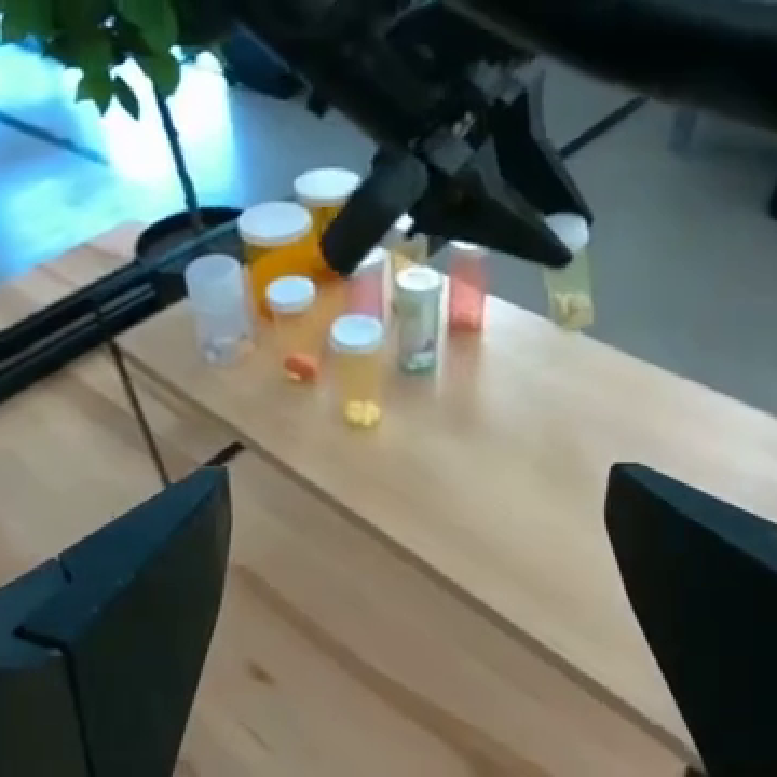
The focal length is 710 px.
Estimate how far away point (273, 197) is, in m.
2.707
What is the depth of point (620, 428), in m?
0.377
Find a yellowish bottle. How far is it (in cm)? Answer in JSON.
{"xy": [357, 331], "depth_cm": 35.1}
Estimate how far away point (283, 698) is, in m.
0.421
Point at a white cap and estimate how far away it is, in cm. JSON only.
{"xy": [275, 223], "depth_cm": 43.0}
